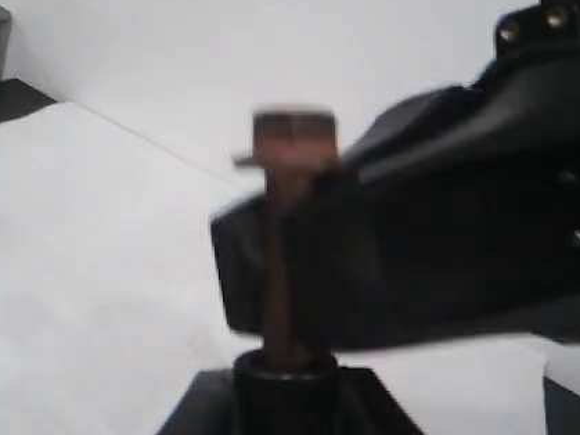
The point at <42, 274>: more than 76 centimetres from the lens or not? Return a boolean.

false

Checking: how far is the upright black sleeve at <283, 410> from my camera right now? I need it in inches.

Roughly 4.0 inches from the viewpoint.

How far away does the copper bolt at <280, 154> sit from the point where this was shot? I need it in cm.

The depth is 11.1 centimetres.

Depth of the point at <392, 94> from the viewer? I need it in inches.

Close to 25.2 inches.

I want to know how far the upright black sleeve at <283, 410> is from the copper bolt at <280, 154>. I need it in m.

Estimated: 0.040 metres.

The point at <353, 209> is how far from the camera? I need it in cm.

Approximately 10.4 centimetres.

